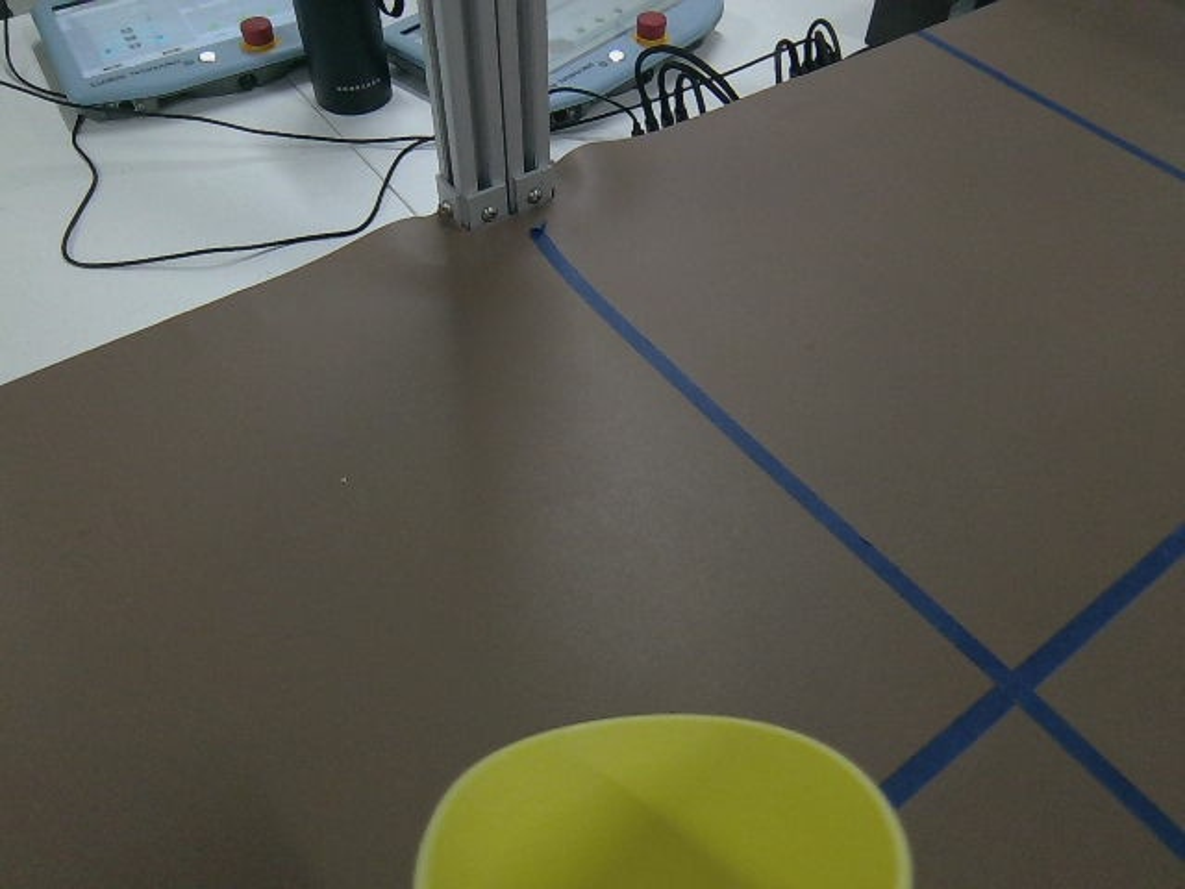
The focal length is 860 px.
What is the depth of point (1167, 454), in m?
0.42
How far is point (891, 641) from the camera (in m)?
0.36
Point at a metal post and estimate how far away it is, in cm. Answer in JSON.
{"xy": [487, 45], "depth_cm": 44.9}
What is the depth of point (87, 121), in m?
0.73
